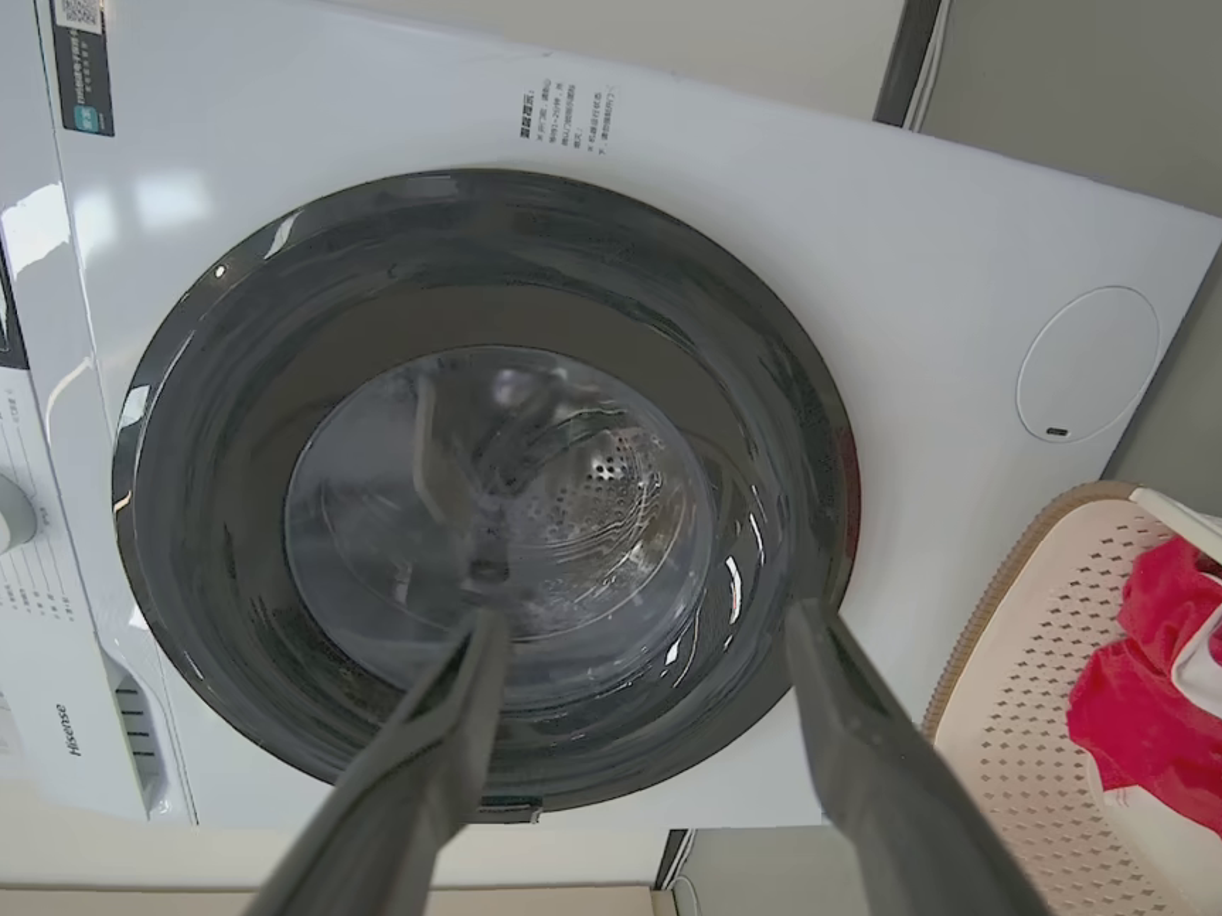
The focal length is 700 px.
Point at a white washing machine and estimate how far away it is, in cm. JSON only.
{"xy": [422, 320], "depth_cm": 41.6}
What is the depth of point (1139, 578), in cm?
42.3
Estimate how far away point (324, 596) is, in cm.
53.4
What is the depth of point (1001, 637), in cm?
51.2
